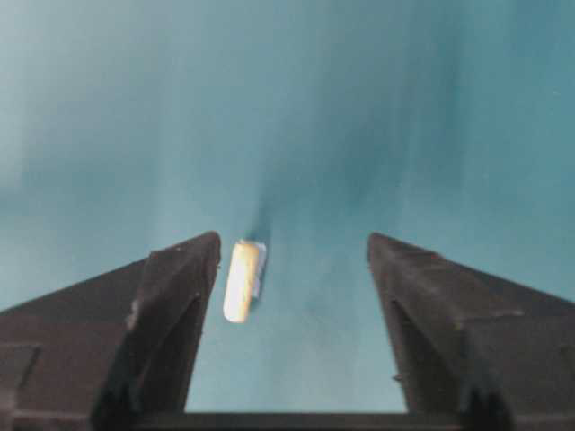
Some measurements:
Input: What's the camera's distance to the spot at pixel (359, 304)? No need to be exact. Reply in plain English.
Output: The range from the camera to the spot at pixel (359, 304) is 8in.
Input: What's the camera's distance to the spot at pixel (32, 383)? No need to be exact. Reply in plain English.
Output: The range from the camera to the spot at pixel (32, 383) is 3in.
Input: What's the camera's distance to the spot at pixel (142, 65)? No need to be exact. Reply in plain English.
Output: The range from the camera to the spot at pixel (142, 65) is 8in.
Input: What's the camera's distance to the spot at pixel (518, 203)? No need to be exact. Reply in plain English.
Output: The range from the camera to the spot at pixel (518, 203) is 8in.
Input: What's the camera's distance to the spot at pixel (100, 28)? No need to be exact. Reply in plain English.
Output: The range from the camera to the spot at pixel (100, 28) is 8in.
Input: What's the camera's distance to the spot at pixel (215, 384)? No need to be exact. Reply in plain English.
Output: The range from the camera to the spot at pixel (215, 384) is 9in.
